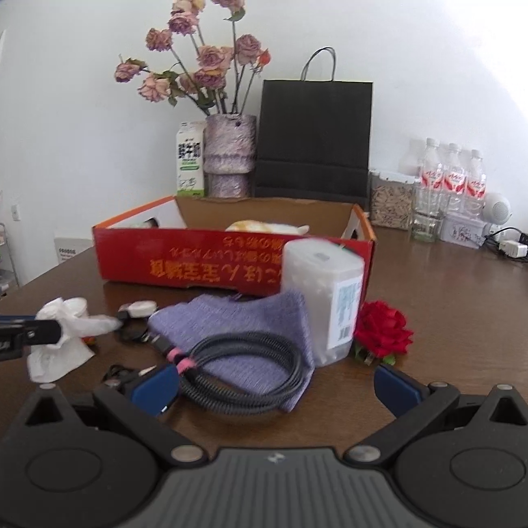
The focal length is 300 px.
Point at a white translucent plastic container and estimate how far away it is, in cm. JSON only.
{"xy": [318, 268], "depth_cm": 20.8}
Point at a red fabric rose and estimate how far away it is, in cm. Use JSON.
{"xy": [381, 332], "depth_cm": 23.7}
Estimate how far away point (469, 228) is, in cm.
55.9
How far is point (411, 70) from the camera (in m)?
0.545
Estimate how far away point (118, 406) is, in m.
0.071
